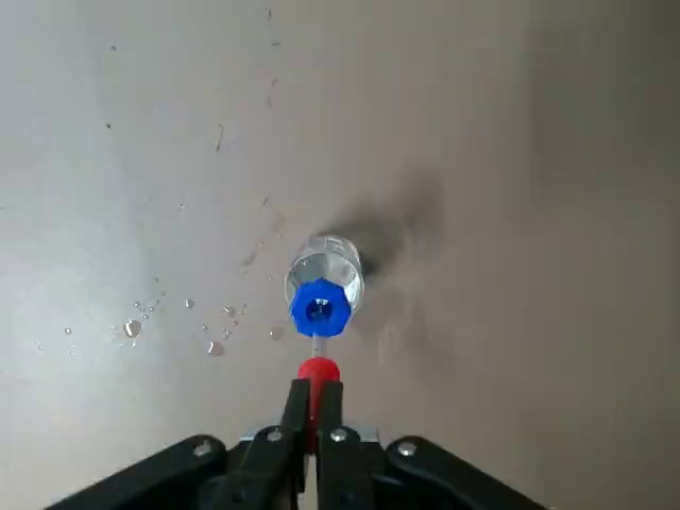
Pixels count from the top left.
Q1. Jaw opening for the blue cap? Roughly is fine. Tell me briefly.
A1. It's about 3 centimeters across.

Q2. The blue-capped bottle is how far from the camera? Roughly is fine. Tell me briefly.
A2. 26 centimeters from the camera.

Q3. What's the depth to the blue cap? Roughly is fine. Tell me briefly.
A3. About 25 centimeters from the camera.

